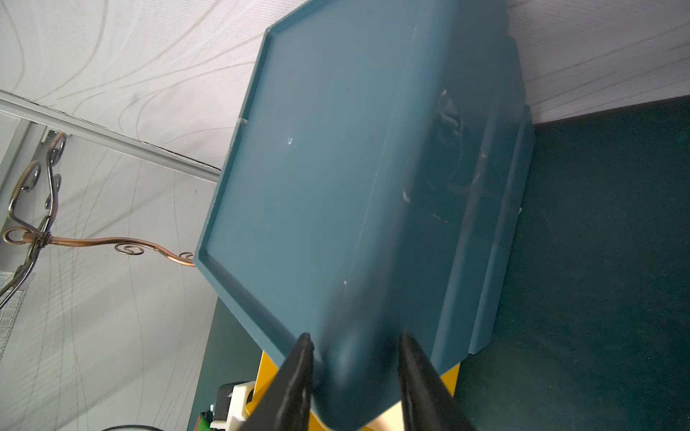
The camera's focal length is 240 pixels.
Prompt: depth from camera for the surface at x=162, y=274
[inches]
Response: About 24.4 inches

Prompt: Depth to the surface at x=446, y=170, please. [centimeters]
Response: About 11.4 centimeters

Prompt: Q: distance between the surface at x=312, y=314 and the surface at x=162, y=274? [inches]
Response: About 27.5 inches

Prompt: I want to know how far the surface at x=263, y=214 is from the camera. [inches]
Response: About 6.2 inches

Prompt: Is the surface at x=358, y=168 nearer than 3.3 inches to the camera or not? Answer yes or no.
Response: No

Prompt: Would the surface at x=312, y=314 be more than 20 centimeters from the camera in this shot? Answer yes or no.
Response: No

